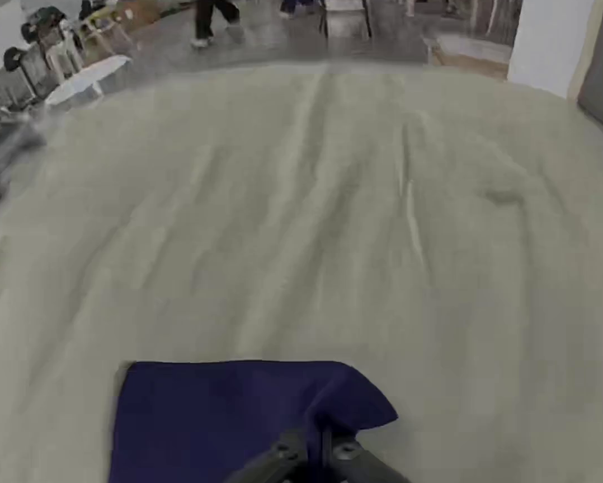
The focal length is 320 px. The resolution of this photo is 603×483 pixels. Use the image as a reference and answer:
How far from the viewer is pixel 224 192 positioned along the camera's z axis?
0.263 metres

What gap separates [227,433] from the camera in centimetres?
12.9

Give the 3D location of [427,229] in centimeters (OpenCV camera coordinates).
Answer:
(9.0, -1.1, 21.8)

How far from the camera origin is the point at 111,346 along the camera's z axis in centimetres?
18.0

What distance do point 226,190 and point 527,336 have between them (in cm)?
25.0

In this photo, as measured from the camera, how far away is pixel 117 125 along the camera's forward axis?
41.0 centimetres

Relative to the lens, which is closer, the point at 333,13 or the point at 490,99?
the point at 490,99

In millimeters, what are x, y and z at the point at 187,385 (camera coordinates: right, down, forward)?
(-63, 76, 152)

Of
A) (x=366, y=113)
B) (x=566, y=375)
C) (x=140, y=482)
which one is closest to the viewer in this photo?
(x=140, y=482)

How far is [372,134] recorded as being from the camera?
30.6 cm

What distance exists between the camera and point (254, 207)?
0.247 m

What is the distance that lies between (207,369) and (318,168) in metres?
0.186

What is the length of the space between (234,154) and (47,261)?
8.21 inches

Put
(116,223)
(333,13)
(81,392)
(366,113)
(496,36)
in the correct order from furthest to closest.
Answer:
1. (496,36)
2. (333,13)
3. (366,113)
4. (116,223)
5. (81,392)

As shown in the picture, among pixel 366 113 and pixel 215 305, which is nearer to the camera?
pixel 215 305

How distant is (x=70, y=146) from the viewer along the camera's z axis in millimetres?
401

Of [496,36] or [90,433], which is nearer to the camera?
[90,433]

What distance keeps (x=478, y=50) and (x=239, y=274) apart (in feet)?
9.769

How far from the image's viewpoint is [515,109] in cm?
35.4

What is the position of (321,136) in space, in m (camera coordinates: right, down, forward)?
(0.019, -0.105, 0.309)

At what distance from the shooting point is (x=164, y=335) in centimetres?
18.2

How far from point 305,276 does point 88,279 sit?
0.175m

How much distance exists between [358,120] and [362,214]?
0.147 m
